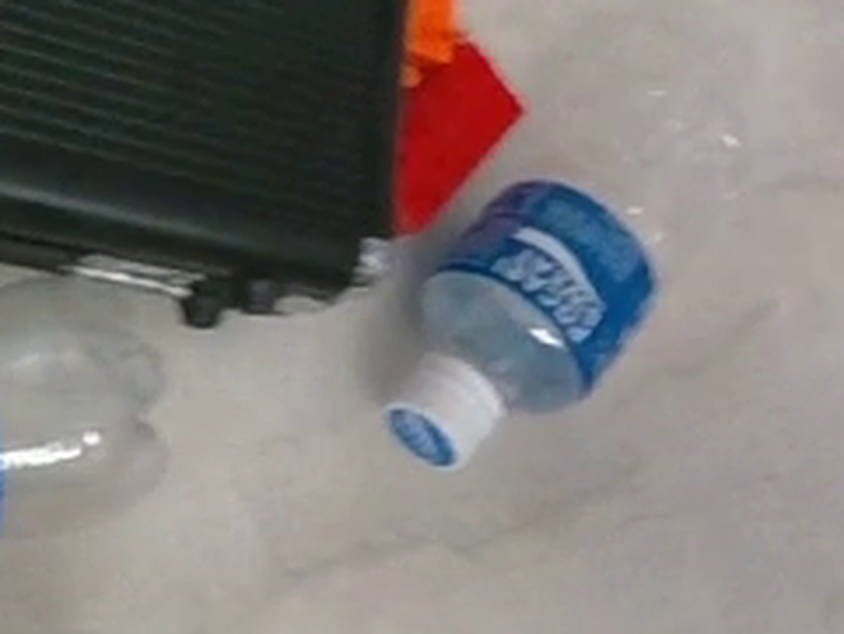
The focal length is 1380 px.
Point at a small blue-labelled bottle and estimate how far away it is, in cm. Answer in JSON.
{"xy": [527, 306], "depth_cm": 41.1}
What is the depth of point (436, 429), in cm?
40.4
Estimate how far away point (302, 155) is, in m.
0.363
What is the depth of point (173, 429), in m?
0.399
